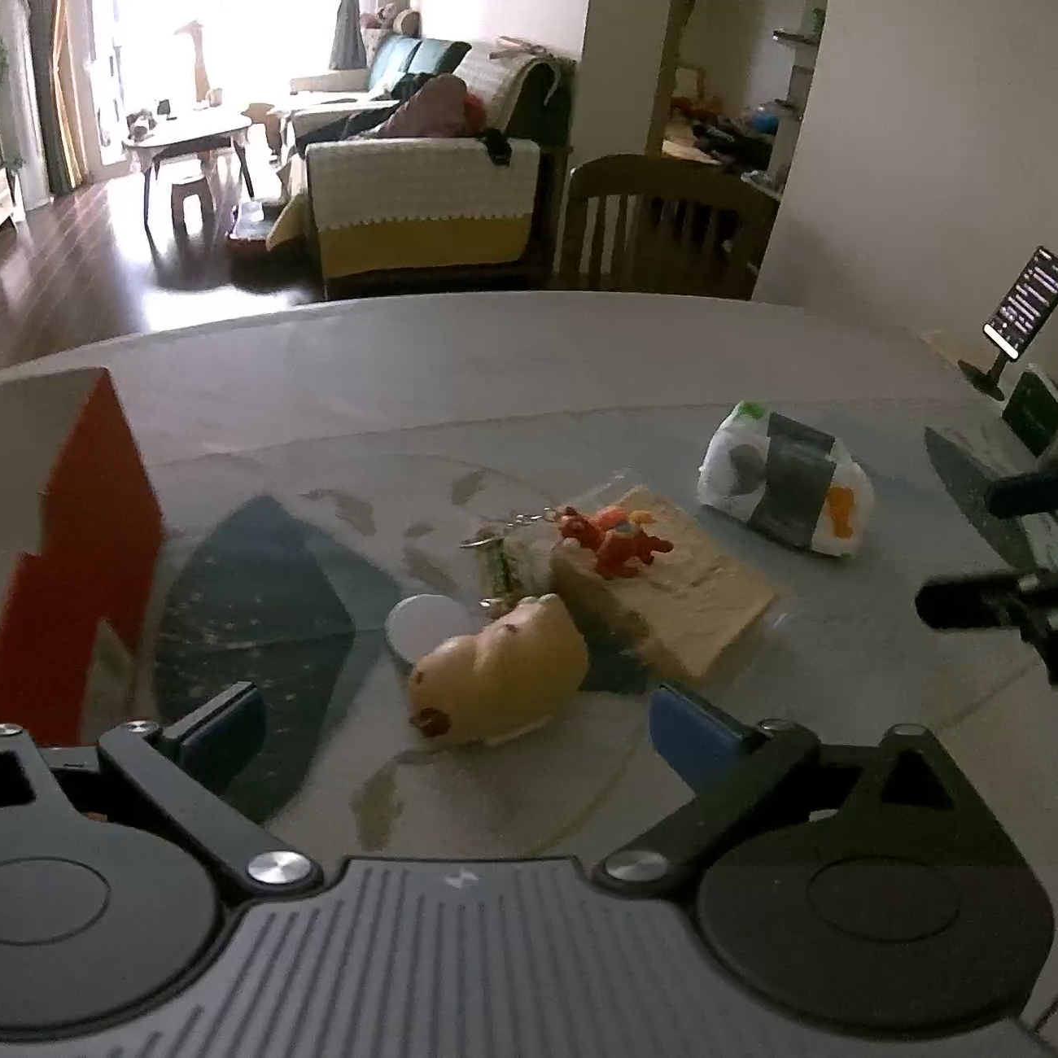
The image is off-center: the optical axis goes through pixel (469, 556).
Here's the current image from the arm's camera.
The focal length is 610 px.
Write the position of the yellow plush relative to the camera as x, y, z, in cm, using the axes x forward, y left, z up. (22.8, -1.4, -5.3)
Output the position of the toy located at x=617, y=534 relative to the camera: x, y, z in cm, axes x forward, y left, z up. (28.8, -7.6, 0.5)
